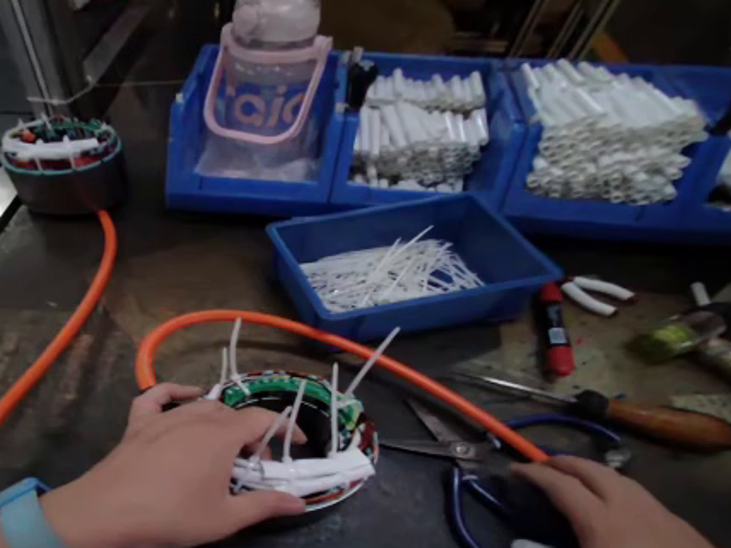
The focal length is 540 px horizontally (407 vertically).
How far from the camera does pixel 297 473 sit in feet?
0.857

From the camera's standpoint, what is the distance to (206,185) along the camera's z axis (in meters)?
0.550

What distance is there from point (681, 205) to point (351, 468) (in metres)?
0.479

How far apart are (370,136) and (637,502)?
0.476m

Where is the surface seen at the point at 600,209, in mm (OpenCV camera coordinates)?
(201, -64, 607)

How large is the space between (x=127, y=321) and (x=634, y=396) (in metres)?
0.421

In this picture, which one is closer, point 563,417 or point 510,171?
point 563,417

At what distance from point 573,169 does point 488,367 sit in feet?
0.818

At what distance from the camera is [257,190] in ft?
1.833

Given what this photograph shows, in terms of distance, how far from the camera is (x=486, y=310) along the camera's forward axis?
0.471m

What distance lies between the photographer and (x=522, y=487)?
37.0cm

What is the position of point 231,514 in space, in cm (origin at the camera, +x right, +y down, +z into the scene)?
(-5.8, 14.4, 21.4)

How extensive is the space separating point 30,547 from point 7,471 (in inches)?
6.97

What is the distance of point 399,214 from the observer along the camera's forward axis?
21.41 inches

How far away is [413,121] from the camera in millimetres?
618

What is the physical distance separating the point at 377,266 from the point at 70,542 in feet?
1.327

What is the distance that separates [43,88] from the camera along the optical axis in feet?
1.873

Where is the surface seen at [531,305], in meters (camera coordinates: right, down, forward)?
(0.140, 0.044, 0.537)

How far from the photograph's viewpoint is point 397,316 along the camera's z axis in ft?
1.397
